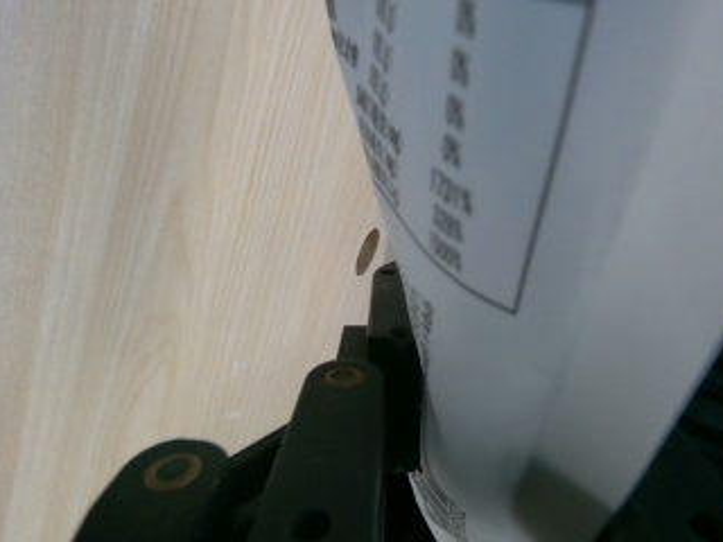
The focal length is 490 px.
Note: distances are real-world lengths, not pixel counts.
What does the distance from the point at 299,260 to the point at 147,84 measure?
180mm

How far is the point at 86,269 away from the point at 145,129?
5.7 cm

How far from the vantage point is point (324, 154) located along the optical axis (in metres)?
0.326

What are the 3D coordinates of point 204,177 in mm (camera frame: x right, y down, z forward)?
(-71, -43, 230)

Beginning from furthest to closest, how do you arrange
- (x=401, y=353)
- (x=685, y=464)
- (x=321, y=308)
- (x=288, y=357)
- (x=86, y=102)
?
(x=321, y=308)
(x=288, y=357)
(x=86, y=102)
(x=401, y=353)
(x=685, y=464)

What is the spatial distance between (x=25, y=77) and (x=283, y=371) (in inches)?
11.28

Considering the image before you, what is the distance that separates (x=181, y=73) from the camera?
0.643 ft

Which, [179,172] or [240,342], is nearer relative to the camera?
[179,172]

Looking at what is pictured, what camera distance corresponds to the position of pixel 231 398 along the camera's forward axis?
1.101 ft

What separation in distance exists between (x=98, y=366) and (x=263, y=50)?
159 millimetres

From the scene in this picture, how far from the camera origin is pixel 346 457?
0.061m

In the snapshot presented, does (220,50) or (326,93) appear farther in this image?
(326,93)

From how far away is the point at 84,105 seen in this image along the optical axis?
16.6cm

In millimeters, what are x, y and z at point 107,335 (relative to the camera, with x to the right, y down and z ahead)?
(-106, 27, 214)

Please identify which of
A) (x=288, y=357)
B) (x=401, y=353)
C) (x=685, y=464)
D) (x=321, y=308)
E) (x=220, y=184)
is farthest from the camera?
(x=321, y=308)

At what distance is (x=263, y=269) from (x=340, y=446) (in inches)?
10.01

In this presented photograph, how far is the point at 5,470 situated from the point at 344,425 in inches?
7.52

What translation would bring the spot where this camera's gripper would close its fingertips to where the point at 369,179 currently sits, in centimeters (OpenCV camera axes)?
(-1.1, -8.3, 30.2)

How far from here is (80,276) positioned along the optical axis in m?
0.190

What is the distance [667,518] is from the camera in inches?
2.01

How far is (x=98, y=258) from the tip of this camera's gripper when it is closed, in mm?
144

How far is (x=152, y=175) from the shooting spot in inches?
7.96

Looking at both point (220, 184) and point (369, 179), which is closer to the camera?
point (220, 184)

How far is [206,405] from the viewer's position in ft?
1.011

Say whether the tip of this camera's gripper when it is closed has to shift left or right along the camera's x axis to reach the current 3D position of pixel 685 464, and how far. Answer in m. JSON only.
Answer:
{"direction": "right", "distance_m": 0.023}

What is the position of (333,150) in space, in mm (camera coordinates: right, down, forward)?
(-18, -82, 335)

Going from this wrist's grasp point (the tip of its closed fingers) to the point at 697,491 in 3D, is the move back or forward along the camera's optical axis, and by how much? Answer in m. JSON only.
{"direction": "back", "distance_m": 0.057}
